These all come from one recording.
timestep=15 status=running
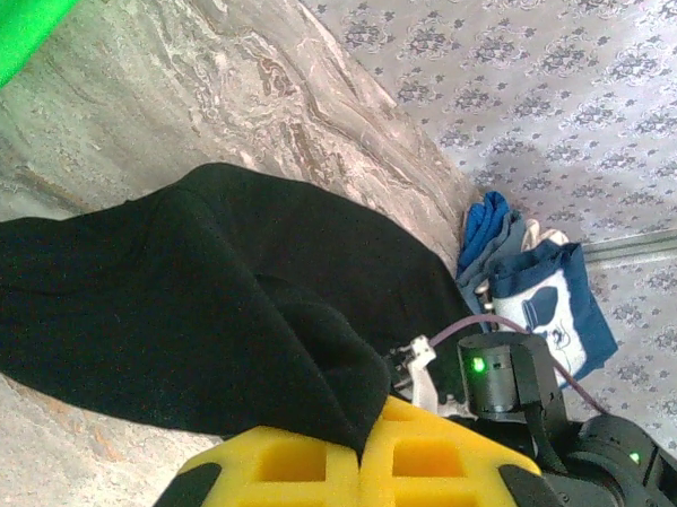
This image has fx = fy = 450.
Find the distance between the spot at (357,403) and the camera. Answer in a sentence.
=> The camera sees the spot at (357,403) at a depth of 82 mm.
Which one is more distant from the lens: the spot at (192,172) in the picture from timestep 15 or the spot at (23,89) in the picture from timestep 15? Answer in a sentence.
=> Ranking the spot at (192,172) in the picture from timestep 15 and the spot at (23,89) in the picture from timestep 15 by depth, the farther comes out as the spot at (192,172) in the picture from timestep 15.
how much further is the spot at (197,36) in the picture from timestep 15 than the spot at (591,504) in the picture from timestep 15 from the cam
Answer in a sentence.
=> Along the optical axis, the spot at (197,36) in the picture from timestep 15 is offset behind the spot at (591,504) in the picture from timestep 15 by 155 mm.
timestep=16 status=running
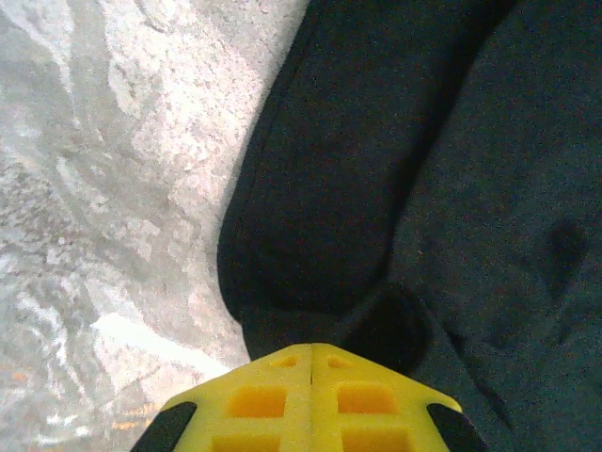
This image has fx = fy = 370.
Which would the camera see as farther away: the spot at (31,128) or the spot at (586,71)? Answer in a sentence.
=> Comparing the spot at (586,71) and the spot at (31,128), the more distant object is the spot at (586,71).
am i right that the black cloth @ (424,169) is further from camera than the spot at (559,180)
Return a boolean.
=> False
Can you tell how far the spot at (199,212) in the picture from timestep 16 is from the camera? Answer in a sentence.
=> The camera sees the spot at (199,212) in the picture from timestep 16 at a depth of 109 mm.
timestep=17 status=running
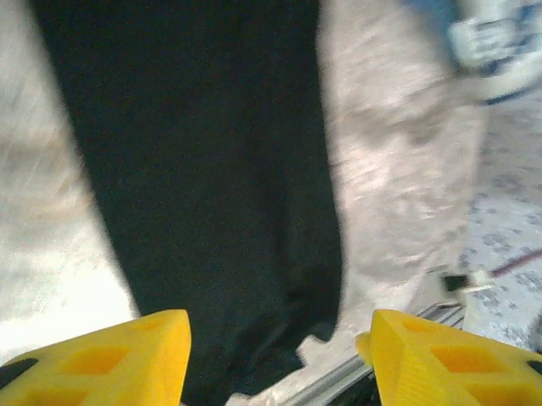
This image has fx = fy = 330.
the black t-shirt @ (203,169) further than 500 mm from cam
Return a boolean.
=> False
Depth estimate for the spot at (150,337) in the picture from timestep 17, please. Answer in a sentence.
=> The spot at (150,337) in the picture from timestep 17 appears at a camera distance of 73 mm.
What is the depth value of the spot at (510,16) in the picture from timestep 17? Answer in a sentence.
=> The spot at (510,16) in the picture from timestep 17 lies at roughly 332 mm from the camera.
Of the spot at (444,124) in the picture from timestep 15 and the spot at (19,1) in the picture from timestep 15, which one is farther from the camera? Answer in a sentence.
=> Of the spot at (19,1) in the picture from timestep 15 and the spot at (444,124) in the picture from timestep 15, the more distant from the viewpoint is the spot at (444,124) in the picture from timestep 15.
